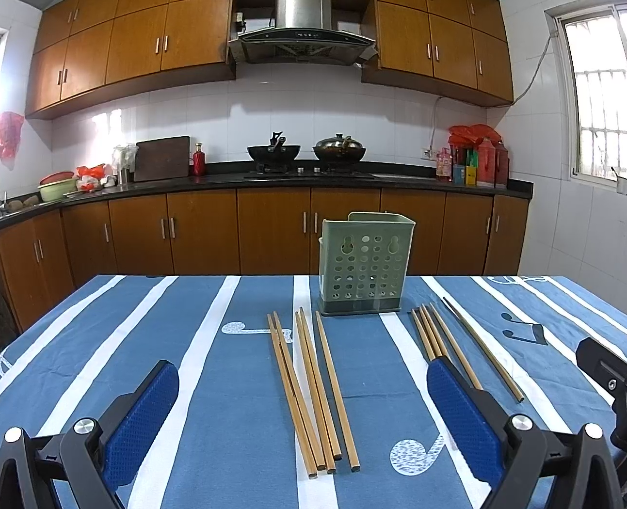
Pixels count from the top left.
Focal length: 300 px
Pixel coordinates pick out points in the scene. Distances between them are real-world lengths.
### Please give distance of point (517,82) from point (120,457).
Around 258.1 centimetres

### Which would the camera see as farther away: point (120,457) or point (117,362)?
Point (117,362)

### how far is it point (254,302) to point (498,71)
Around 234.3 centimetres

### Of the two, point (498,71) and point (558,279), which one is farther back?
Point (498,71)

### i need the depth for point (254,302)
Around 47.0 centimetres

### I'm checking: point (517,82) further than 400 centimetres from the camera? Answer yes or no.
No

